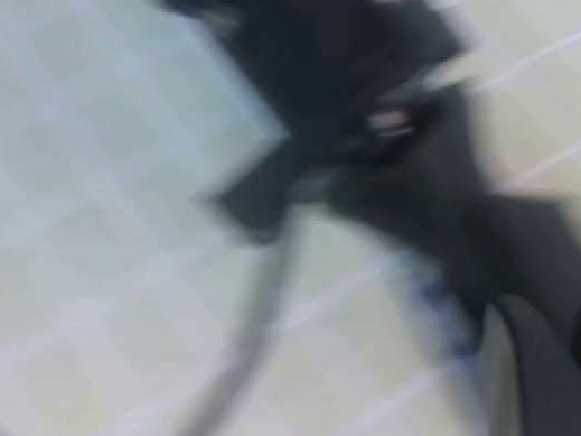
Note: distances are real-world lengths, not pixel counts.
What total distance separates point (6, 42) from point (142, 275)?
0.484 ft

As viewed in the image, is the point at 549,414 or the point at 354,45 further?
the point at 354,45

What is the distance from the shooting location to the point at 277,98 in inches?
8.41

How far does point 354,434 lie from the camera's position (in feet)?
0.860

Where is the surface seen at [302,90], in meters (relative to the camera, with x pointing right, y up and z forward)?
(0.004, 0.039, 0.209)

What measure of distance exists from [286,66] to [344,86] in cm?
1.9

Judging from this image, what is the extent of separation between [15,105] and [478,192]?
0.226m

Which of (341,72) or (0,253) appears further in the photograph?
(0,253)

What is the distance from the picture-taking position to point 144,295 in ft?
0.954

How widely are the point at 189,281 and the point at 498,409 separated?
7.88 inches

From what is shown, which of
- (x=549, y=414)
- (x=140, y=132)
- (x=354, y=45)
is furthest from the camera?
(x=140, y=132)

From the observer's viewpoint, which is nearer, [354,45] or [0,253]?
[354,45]

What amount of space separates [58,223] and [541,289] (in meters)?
0.204

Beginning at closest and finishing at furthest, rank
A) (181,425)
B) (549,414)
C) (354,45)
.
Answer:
(549,414)
(354,45)
(181,425)

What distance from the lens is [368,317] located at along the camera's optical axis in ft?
0.930

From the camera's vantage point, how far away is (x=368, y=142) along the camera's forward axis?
0.218 m

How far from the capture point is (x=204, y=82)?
0.337 meters

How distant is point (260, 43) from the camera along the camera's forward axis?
0.687 ft

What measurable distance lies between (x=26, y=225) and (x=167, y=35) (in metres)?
0.120

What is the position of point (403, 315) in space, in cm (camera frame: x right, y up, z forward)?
(4.7, -4.1, 28.4)

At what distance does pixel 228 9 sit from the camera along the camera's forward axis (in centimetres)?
21.3

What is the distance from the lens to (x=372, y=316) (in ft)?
0.931

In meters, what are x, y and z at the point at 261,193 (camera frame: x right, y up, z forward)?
(-0.009, 0.008, 0.207)
